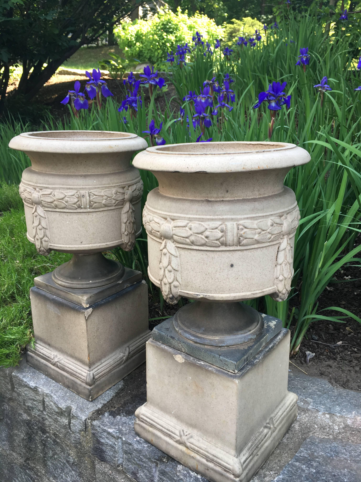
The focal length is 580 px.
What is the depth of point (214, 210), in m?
1.292
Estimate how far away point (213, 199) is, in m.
1.300
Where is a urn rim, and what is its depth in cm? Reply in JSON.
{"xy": [221, 156], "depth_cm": 124.4}
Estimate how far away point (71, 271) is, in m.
1.826
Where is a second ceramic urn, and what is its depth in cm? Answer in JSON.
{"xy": [90, 283], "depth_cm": 178.7}
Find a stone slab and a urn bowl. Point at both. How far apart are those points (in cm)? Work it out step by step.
Stone slab: at (218, 353), depth ~ 141.3 cm
Urn bowl: at (221, 220), depth ~ 128.7 cm
Gap across the image ~ 32.2 cm
Depth gap = 141.3 - 128.7 = 12.6 cm
Distance = sqrt(gap across the image**2 + depth gap**2) = sqrt(32.2**2 + 12.6**2) = 34.6 cm
